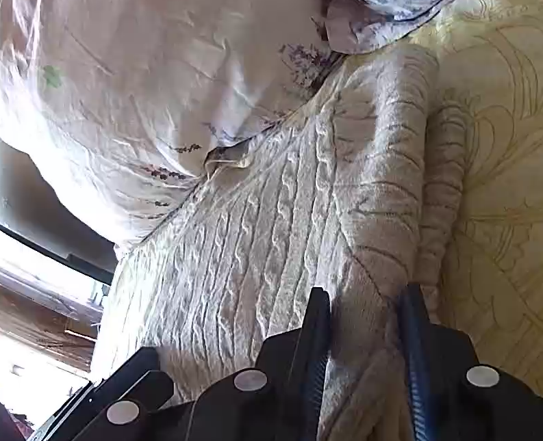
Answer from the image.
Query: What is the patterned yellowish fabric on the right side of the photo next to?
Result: The knitted garment
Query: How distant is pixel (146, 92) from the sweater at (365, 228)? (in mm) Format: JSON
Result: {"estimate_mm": 275}
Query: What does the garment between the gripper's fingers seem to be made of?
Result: It seems to be made of a soft cable-knit fabric.
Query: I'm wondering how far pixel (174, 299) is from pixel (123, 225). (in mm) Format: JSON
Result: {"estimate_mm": 313}
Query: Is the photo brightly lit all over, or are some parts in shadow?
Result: Some parts are in shadow, while the left side is brighter.
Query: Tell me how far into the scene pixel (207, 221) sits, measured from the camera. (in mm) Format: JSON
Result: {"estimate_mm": 280}
